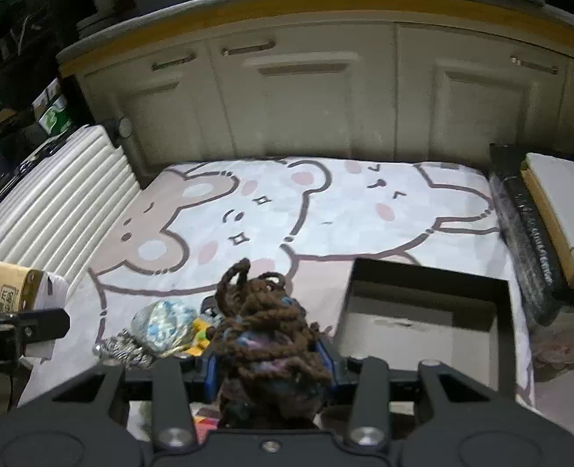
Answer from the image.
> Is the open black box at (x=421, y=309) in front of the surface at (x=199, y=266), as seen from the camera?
yep
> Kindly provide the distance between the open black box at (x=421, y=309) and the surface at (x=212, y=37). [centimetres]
58.6
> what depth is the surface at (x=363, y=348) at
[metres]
0.362
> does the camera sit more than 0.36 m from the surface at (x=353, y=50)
yep
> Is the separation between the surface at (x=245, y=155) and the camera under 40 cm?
nope
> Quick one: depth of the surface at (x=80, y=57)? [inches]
22.2
